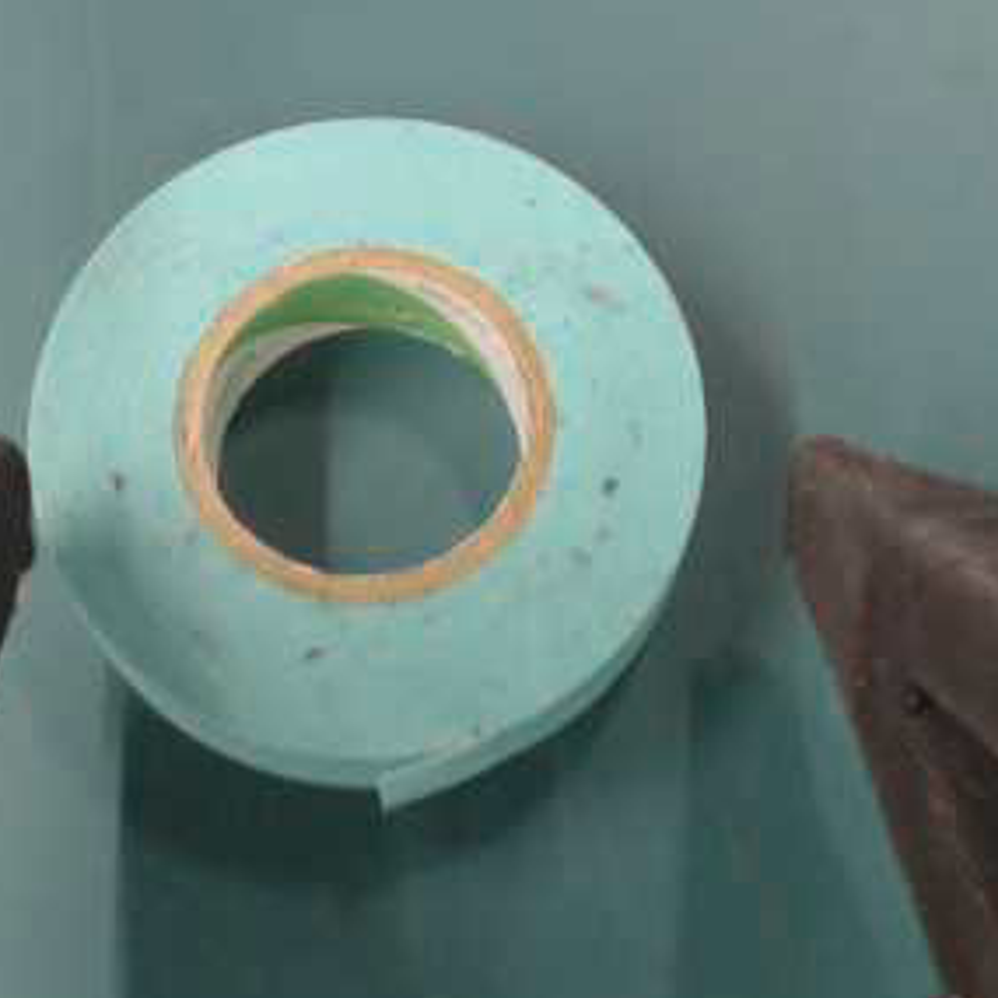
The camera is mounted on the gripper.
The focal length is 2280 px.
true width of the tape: 0.053 metres
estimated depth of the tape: 0.172 metres
